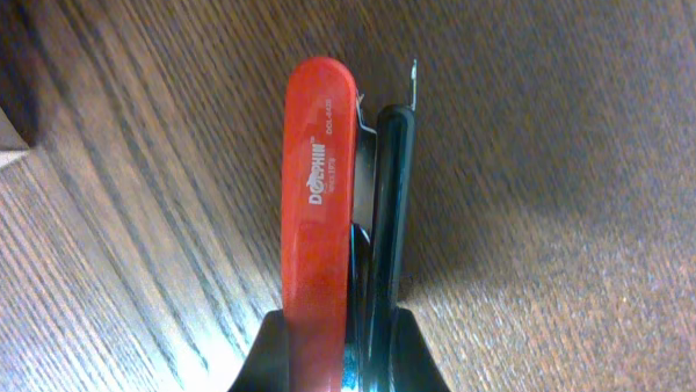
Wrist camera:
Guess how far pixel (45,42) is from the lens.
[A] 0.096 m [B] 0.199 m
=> [A] 0.096 m
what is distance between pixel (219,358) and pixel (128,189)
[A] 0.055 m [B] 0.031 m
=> [A] 0.055 m
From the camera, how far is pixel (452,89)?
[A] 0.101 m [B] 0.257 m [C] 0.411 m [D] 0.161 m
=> [A] 0.101 m
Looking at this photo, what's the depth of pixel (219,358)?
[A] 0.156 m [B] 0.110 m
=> [B] 0.110 m
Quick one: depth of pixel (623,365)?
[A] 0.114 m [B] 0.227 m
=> [A] 0.114 m
